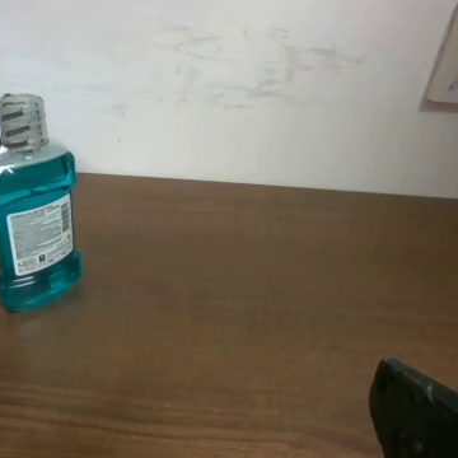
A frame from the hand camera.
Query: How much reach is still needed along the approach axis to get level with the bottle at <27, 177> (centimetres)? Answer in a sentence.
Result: The approach-axis offset between the TCP and the bottle at <27, 177> is 22.0 centimetres.
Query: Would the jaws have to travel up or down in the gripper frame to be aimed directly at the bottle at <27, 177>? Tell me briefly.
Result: Move down.
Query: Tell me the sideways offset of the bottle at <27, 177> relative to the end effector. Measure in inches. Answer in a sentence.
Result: In the left-right direction, the bottle at <27, 177> is displaced from the claw by 4.2 inches to the left.
